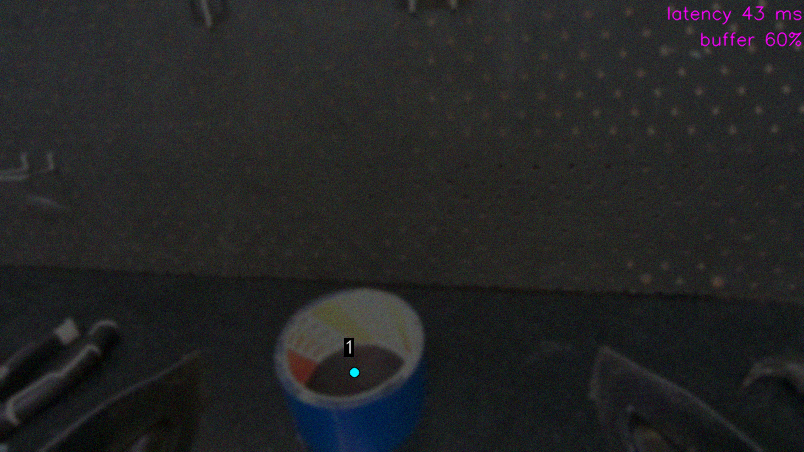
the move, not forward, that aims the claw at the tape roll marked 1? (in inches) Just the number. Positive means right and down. -1.3, +5.6
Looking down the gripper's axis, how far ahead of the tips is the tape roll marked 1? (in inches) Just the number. 4.9
